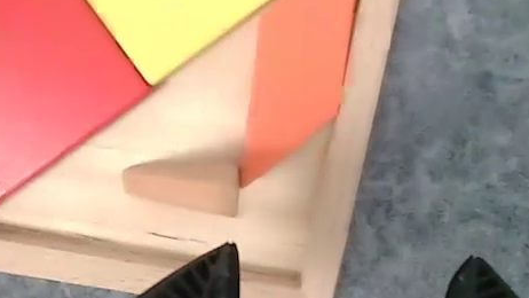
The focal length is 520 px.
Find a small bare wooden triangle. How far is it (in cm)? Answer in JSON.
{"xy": [183, 183], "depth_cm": 15.3}
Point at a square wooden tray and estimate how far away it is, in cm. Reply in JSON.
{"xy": [348, 190], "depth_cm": 15.4}
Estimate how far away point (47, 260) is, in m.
0.154
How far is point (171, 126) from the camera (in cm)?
15.4
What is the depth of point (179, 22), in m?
0.143
